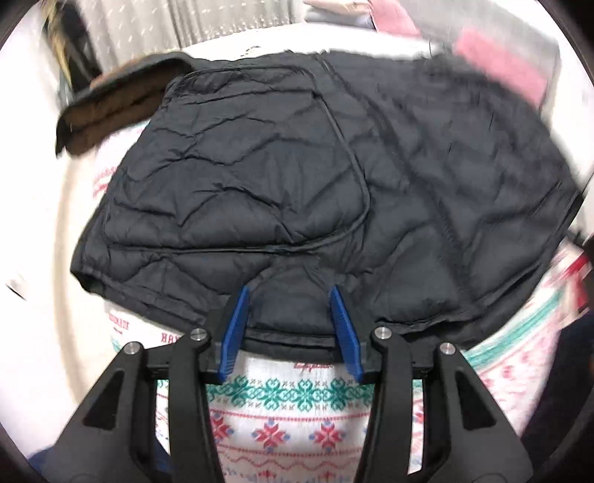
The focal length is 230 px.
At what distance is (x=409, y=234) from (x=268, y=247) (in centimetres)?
9.5

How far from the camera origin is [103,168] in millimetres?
236

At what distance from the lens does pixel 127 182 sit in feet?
0.529

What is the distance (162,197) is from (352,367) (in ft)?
0.528

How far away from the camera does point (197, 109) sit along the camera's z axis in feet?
0.726

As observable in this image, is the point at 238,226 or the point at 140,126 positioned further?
the point at 140,126

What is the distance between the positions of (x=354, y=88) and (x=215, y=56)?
0.660 meters

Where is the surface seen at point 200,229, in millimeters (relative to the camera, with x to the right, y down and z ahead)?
(-55, -7, 135)

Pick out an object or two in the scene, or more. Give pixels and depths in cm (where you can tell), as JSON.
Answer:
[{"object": "dark navy quilted jacket", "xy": [281, 178]}, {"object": "patterned blanket", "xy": [290, 408], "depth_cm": 9.7}]

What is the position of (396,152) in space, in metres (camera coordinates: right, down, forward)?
(0.097, -0.080, 0.179)

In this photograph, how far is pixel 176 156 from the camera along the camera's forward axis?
17.4 cm

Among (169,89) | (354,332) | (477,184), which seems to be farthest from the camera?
(169,89)

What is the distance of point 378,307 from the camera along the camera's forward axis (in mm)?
114

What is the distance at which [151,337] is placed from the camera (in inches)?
4.85

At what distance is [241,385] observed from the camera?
105mm

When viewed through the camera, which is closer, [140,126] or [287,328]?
[287,328]

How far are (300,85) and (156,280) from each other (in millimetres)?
263

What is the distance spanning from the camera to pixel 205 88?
24.5cm
